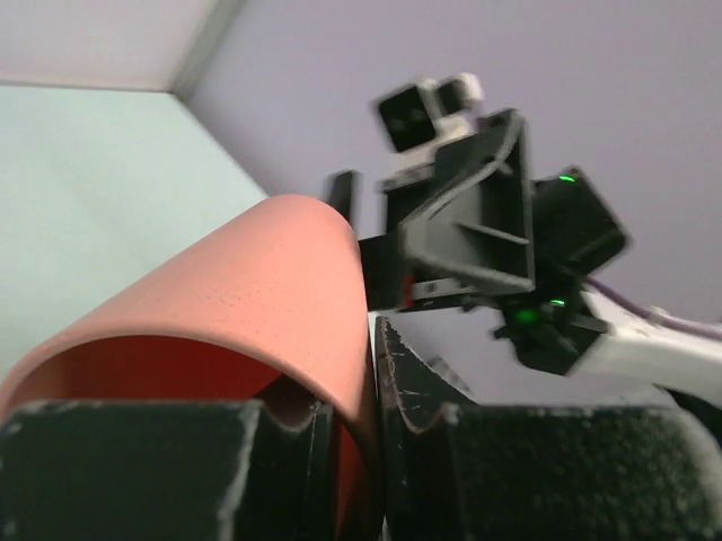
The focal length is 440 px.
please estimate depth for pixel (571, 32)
62.1 cm
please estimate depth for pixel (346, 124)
77.7 cm
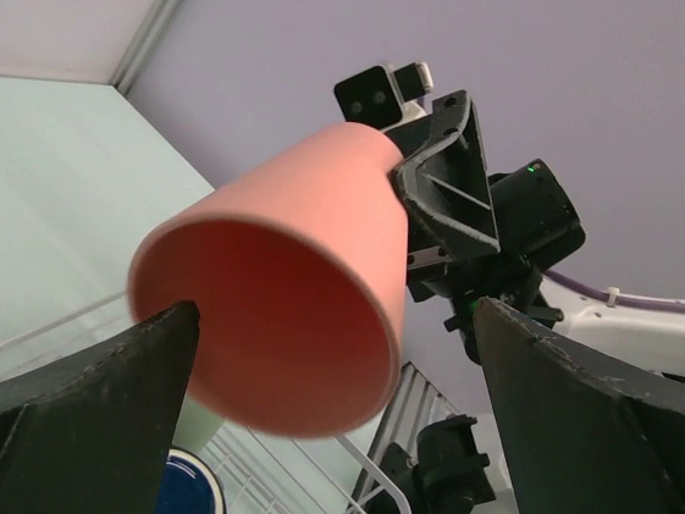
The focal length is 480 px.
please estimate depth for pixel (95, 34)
73.8 cm
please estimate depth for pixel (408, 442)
68.8 cm
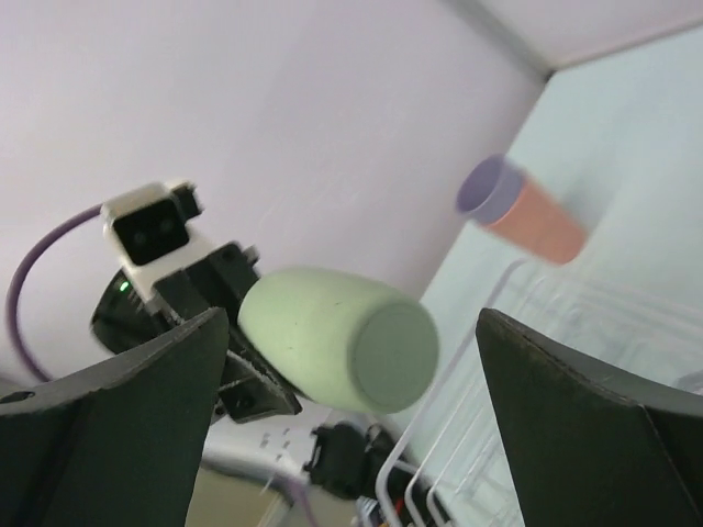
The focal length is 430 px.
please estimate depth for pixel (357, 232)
85.2 cm
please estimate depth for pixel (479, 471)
51.4 cm
